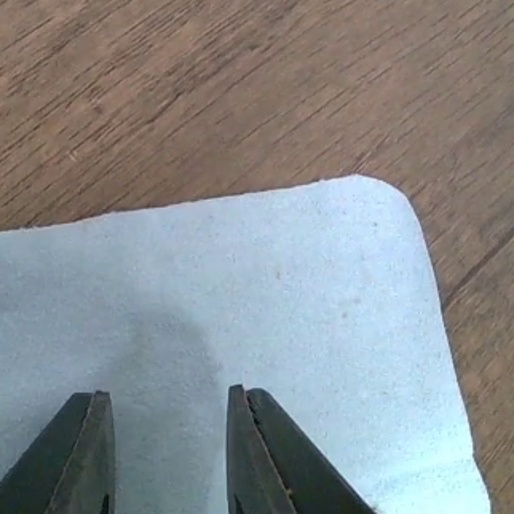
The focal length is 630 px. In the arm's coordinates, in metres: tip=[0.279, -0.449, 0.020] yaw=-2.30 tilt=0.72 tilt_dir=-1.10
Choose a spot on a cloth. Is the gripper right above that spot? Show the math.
Cloth: pixel (51, 340)
Where the gripper would land: (156, 422)
Offset right in the picture ≈ -0.017 m
Offset up in the picture ≈ 0.013 m
Picture right, in the arm's axes = (cos(yaw), sin(yaw)) = (cos(-2.30), sin(-2.30)) = (-0.666, -0.746)
Picture up, in the arm's axes = (-sin(yaw), cos(yaw)) = (0.746, -0.666)
Move = offset right · picture right + offset up · picture up = -0.017 · (-0.666, -0.746) + 0.013 · (0.746, -0.666) = (0.021, 0.004) m
New position = tip + move = (0.279, -0.449) + (0.021, 0.004) = (0.300, -0.445) m
Length of the move = √(0.021² + 0.004²) = 0.021 m
Lined up (within 0.02 m)? 0.021 ≥ 0.02, so no
